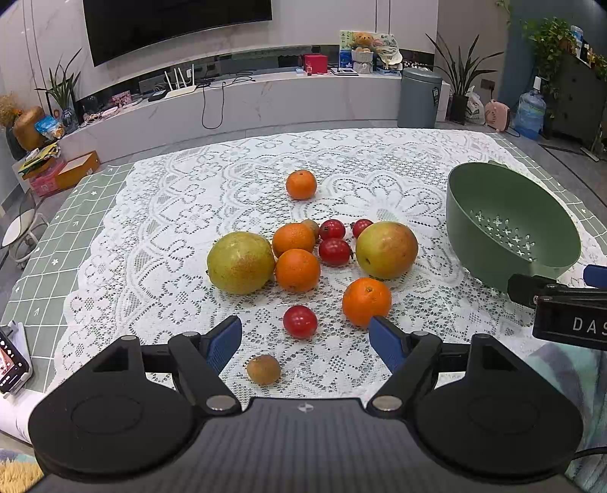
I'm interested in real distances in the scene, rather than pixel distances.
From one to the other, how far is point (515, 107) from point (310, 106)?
6.430ft

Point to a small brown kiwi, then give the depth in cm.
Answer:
(264, 368), 21.6 cm

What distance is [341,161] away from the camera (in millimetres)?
481

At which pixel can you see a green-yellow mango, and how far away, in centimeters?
[240, 262], 25.7 centimeters

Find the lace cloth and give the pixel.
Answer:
(171, 212)

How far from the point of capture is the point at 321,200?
1.323ft

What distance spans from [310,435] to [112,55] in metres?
2.15

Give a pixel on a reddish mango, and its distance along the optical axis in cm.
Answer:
(386, 249), 26.7 cm

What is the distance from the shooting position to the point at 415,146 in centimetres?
52.9

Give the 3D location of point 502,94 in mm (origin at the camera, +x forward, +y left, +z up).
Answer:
(1782, -1778, 1433)

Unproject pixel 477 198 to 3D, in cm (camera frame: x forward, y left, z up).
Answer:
(34.9, -24.8, 8.0)

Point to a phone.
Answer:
(11,363)

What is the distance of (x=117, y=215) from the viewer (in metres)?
0.41

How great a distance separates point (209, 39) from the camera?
1.35 m

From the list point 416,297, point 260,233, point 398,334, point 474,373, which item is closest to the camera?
point 474,373

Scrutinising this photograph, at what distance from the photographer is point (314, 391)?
22.1 centimetres

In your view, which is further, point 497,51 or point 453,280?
point 497,51

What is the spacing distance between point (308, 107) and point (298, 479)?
1.81 m

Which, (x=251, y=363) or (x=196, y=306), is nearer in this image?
(x=251, y=363)

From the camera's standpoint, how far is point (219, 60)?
4.916 ft

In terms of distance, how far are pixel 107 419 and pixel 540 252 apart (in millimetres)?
452

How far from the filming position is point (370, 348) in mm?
247
